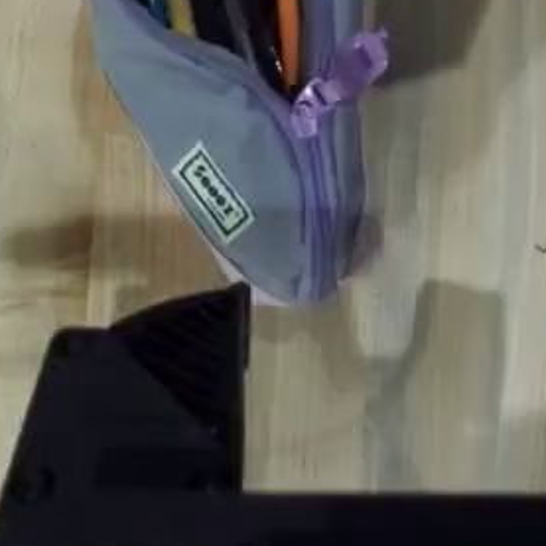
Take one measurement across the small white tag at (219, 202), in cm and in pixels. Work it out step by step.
True span: about 3.8 cm
Edge pixels: (185, 156), (241, 231)
Span in the image = sqrt((241 - 185)^2 + (231 - 156)^2) = 94 px
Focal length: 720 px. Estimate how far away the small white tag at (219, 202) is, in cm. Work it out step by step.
Distance = focal length * true span / span in the image = 720 * 3.8 / 94 = 29.1 cm
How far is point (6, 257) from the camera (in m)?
0.341
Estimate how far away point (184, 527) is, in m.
0.102
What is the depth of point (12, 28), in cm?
34.6
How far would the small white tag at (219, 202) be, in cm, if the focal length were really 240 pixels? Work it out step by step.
Distance = focal length * true span / span in the image = 240 * 3.8 / 94 = 9.7 cm
